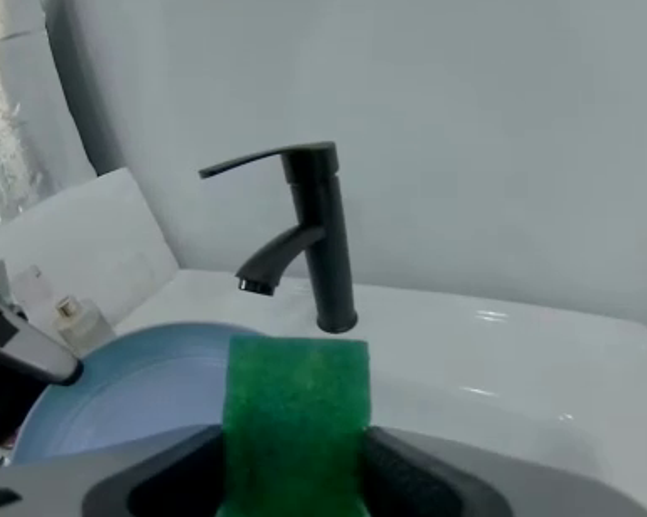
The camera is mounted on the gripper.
Using depth, how far is the spot at [468, 412] from the plate at [114, 390]?
A) 288 mm
B) 609 mm
C) 419 mm

A) 288 mm

The green scrubber at [294, 445] or the spot at [488, 308]: which one is farther away from the camera?
A) the green scrubber at [294, 445]
B) the spot at [488, 308]

B) the spot at [488, 308]

Where along the depth axis is the plate at [114, 390], counting from the camera?
A) 63 mm
B) 93 mm
C) 206 mm
D) 139 mm

D) 139 mm

What distance separates the spot at [114, 249] from the camera?
A) 578 mm
B) 372 mm

B) 372 mm

At what distance from the camera does the spot at [468, 412] appear?
A) 111 mm
B) 175 mm

B) 175 mm

Is the spot at [374, 442] more distant from the camera than 40 mm?
A) No
B) Yes

B) Yes

Please report the distance between the lens and the spot at [312, 316].
A) 291 mm
B) 174 mm
C) 104 mm
D) 63 mm

A) 291 mm

